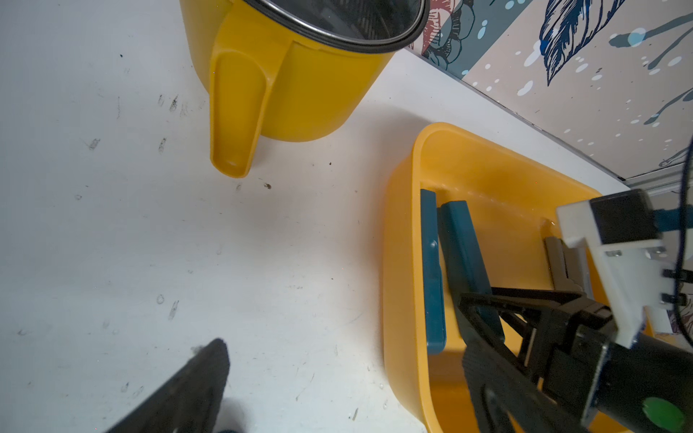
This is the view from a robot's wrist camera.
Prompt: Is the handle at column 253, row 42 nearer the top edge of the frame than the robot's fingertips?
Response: Yes.

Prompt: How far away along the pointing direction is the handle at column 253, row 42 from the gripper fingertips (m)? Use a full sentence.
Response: For the fingertips to be even with the handle at column 253, row 42, the arm must advance 0.071 metres.

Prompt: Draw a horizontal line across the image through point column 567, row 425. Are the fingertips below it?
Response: No.

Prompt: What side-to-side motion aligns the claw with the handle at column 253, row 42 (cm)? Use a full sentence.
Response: To line the gripper up with the handle at column 253, row 42, it needs to move 4.2 centimetres left.

